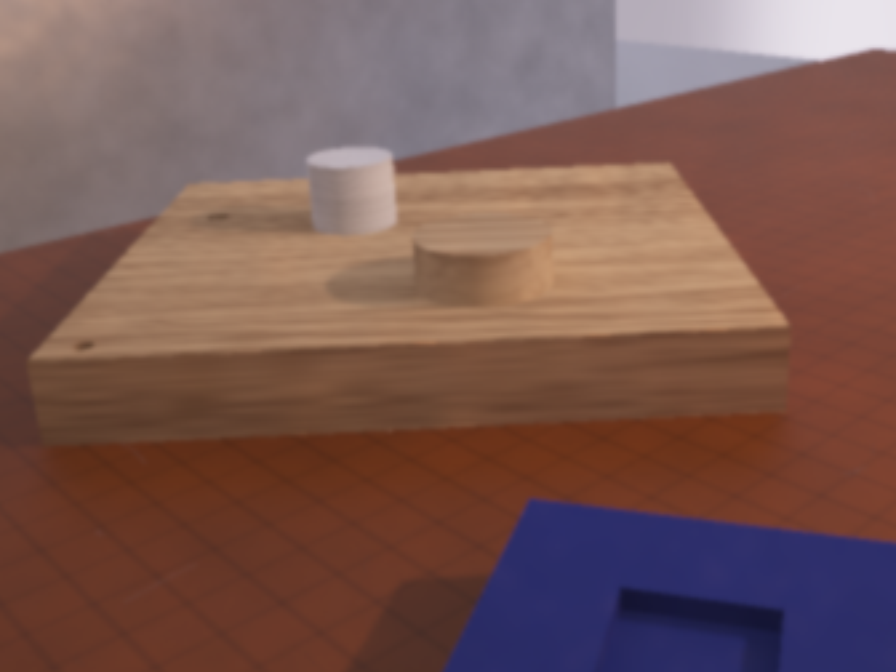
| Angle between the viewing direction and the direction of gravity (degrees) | 67 |
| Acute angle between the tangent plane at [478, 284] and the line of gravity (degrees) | 0 |
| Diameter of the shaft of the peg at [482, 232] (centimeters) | 4.4 |
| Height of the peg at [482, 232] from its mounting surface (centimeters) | 1.7 |
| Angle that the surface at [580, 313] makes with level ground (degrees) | 0 |
